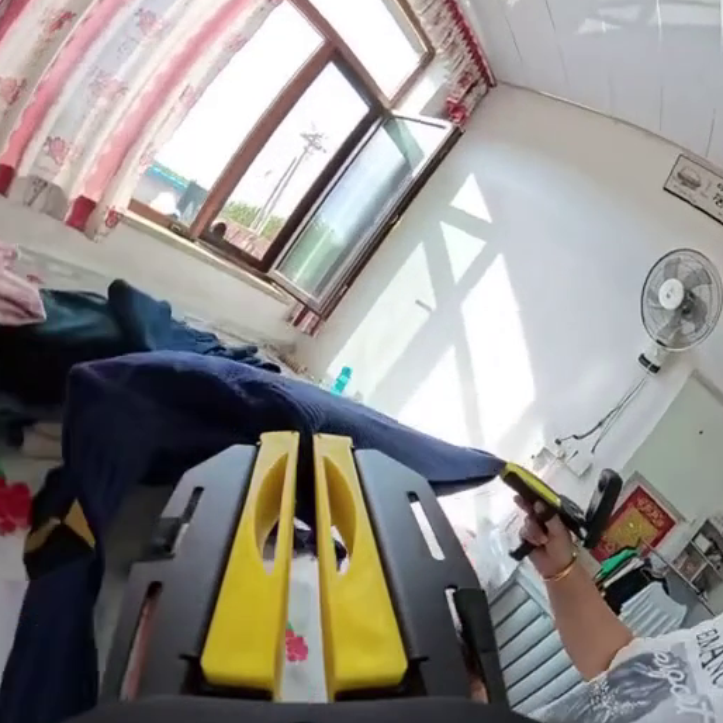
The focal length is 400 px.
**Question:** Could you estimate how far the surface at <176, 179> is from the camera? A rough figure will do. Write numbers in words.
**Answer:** Two hundred forty-five centimetres

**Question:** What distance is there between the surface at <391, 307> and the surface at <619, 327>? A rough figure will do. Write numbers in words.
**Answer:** One hundred sixty-nine centimetres

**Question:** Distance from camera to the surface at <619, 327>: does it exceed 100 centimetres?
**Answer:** Yes

